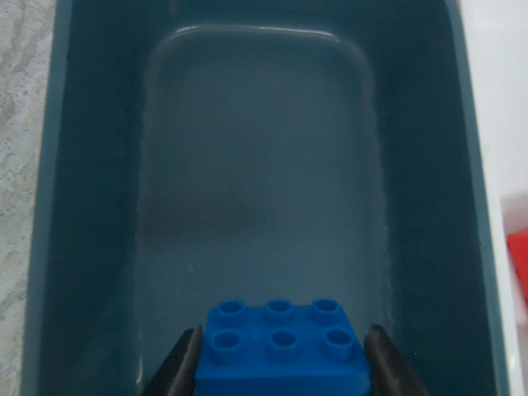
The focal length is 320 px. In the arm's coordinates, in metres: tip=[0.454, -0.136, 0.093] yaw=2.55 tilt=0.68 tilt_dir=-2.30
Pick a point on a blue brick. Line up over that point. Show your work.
Blue brick: at (283, 369)
Where the gripper would land: (278, 346)
Error right in the picture ~ -0.001 m
Error up in the picture ~ 0.002 m
Picture right, in the arm's axes = (cos(yaw), sin(yaw)) = (cos(2.55), sin(2.55)) = (-0.830, 0.558)
Picture up, in the arm's axes = (-sin(yaw), cos(yaw)) = (-0.558, -0.830)
Move = error right * picture right + error up * picture up = -0.001 * (-0.830, 0.558) + 0.002 * (-0.558, -0.830) = (0.000, -0.002) m
Goal = tip + move = (0.454, -0.136) + (0.000, -0.002) = (0.454, -0.138) m
Distance to move = sqrt(0.000**2 + (-0.002)**2) = 0.002 m
Lined up before the move (within 0.02 m)? 0.002 < 0.02, so yes
